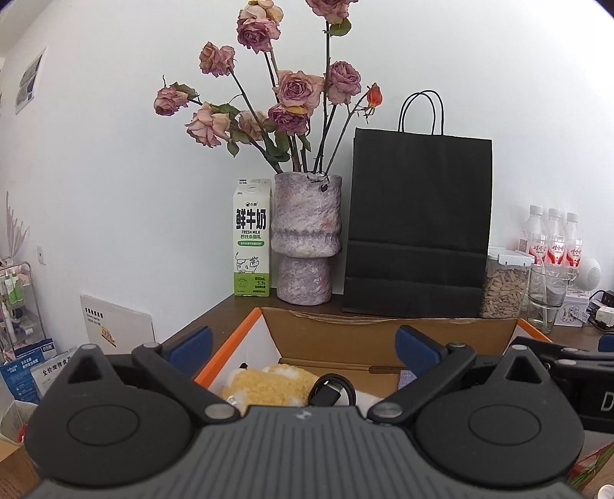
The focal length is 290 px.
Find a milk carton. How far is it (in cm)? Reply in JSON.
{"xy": [252, 194], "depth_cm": 54.4}
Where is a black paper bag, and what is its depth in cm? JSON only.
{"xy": [421, 191], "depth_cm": 45.7}
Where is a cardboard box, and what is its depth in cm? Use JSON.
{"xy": [357, 349], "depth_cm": 31.9}
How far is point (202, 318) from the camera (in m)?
0.457
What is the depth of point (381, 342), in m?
0.314
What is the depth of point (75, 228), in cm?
83.0
